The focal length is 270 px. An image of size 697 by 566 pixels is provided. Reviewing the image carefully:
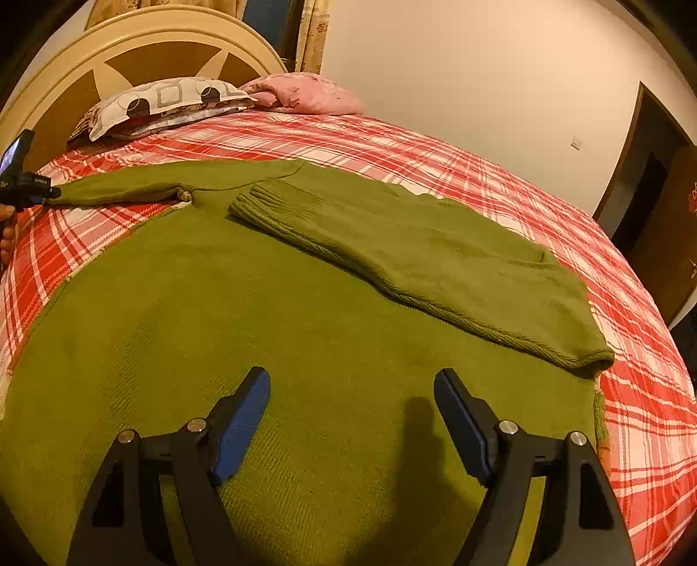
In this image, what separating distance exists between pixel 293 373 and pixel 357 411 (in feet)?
0.113

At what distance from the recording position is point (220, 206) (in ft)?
0.663

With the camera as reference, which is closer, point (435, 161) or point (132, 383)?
point (132, 383)

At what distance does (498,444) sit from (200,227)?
0.736ft

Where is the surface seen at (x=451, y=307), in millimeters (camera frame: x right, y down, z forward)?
(66, 7, 166)

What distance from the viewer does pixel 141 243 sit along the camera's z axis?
152 mm

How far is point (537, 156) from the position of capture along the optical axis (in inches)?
54.38

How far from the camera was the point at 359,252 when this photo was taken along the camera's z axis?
186 mm

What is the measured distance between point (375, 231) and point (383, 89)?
1764 millimetres

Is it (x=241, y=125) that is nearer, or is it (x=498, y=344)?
(x=498, y=344)

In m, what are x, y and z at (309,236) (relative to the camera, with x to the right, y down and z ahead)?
(-0.030, -0.043, 0.187)

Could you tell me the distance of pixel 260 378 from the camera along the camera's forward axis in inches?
3.91

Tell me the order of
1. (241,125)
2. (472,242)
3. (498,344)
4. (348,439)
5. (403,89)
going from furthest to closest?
(403,89)
(241,125)
(472,242)
(498,344)
(348,439)

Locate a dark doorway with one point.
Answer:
(654, 196)

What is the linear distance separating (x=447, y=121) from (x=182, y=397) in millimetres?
1976

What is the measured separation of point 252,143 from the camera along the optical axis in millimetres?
390

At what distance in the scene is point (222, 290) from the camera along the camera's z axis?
0.142 meters

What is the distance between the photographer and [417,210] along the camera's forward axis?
0.891ft

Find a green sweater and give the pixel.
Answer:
(261, 327)
